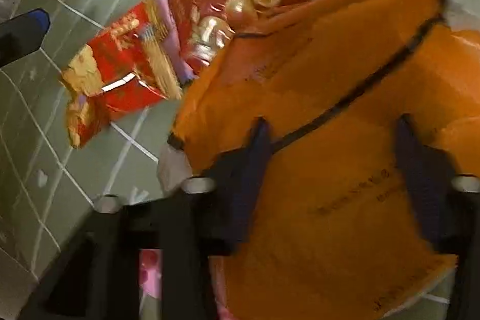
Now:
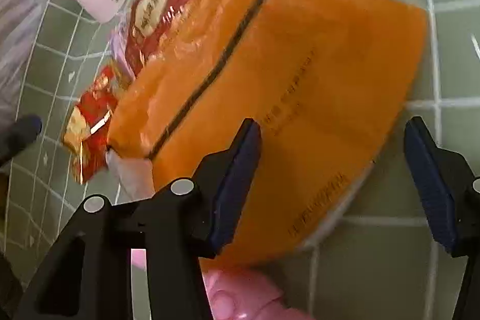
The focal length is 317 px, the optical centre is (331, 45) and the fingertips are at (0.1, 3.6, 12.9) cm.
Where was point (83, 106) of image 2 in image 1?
[99, 49]
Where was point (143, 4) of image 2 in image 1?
out of view
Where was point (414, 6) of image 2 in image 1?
out of view
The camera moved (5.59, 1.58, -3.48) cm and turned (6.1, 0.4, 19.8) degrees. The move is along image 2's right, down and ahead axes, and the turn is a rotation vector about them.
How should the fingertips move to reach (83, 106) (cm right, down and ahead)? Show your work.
Match in image 1: (99, 49)
Lens distortion: significant, but it mostly cancels in the depth
With the camera's turn undone = (99, 49) rotated by (-6.1, -0.4, -19.8) degrees = (112, 163)
Shift in y = 163 - 106 = 57 px
Pixels from centre = 163 - 45 = 118 px
Depth = (focal length * move down - pixels from centre * move ahead) / shift = (317 * 1.58 - 118 * (-3.48)) / 57 = (500.86 - (-410.64)) / 57 = 911.5 / 57 = 16.0 cm
Right of the camera ≈ -16.4 cm
Down from the camera ≈ 4.0 cm
Offset = (right, down, depth) - fingertips = (-16.4, 4.0, 16.0) - (0.1, 3.6, 12.9) = (-16.5, 0.4, 3.1) cm
Between the fingers? no
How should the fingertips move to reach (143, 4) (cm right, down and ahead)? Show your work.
Match in image 1: out of view, so can't triangulate
Depth by eye ≈ 18.7 cm
Right of the camera ≈ -12.8 cm
Down from the camera ≈ -2.8 cm
Offset = (right, down, depth) - fingertips = (-12.8, -2.8, 18.7) - (0.1, 3.6, 12.9) = (-12.9, -6.4, 5.8) cm
Between the fingers? no
